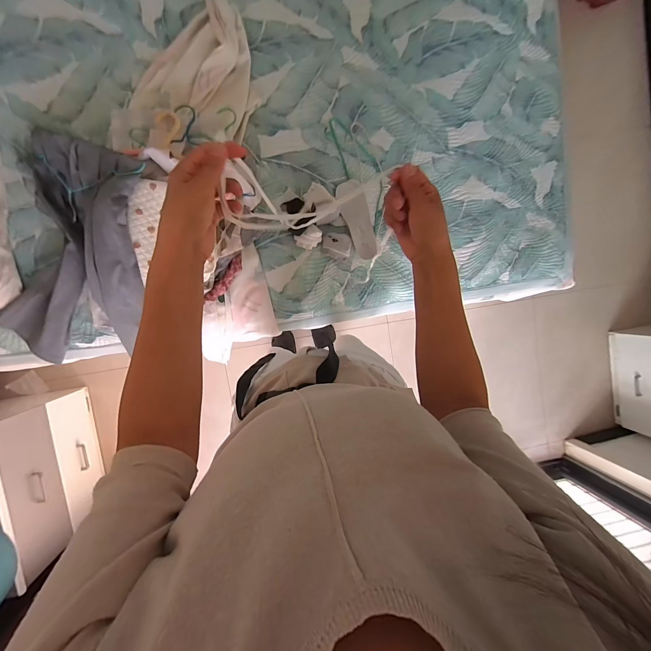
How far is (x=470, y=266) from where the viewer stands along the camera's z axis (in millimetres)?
1007

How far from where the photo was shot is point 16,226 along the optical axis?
2.711 feet

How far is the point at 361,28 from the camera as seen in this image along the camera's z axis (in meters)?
0.93

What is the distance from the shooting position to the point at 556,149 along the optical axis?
3.374 feet

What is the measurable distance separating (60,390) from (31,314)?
26.45 inches

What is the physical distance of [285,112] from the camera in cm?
90.1

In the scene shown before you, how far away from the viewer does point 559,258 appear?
1023 mm

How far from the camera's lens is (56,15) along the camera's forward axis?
2.644ft

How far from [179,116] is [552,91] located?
47.84 inches

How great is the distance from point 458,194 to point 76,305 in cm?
123.3

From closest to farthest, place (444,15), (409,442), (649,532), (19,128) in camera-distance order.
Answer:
(409,442) < (19,128) < (444,15) < (649,532)

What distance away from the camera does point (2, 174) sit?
80.2 centimetres

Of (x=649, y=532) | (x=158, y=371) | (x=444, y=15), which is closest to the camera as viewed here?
(x=158, y=371)

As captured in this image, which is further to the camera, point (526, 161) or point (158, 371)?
point (526, 161)

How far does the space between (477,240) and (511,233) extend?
12.3 cm

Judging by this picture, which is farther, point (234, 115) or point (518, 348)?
point (518, 348)

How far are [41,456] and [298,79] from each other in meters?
1.53

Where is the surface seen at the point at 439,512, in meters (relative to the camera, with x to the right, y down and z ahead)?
(0.078, 0.128, 0.202)

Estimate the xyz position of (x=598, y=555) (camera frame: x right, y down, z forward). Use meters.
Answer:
(0.164, 0.138, 0.178)

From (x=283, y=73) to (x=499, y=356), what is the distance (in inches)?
57.60

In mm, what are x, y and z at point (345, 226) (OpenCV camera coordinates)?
(62, -312, 933)

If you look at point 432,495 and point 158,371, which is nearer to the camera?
point 432,495

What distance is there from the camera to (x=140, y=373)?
0.30 m
